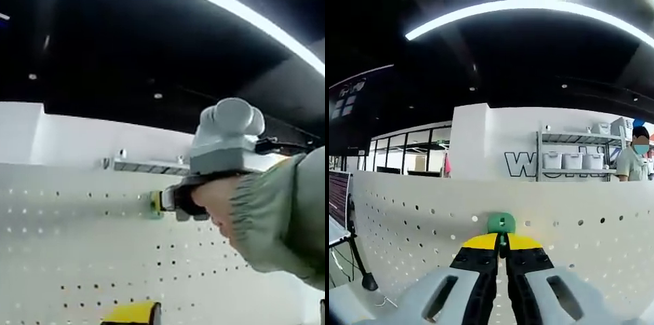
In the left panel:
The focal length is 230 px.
* **the white pegboard at (72, 267) depth from viewpoint:** 282 mm.
* **the spot at pixel (290, 264) camera depth:** 116 mm.
* **the spot at pixel (105, 130)/the spot at pixel (207, 290) farther from lens:** The spot at pixel (105, 130).
* **the spot at pixel (196, 109) z distance from camera:** 3096 mm.
* **estimated 3D distance, the white pegboard at (72, 267) to the spot at pixel (102, 199):** 107 mm.
* **depth excess of the spot at pixel (107, 130) over the spot at pixel (84, 234):** 2699 mm.
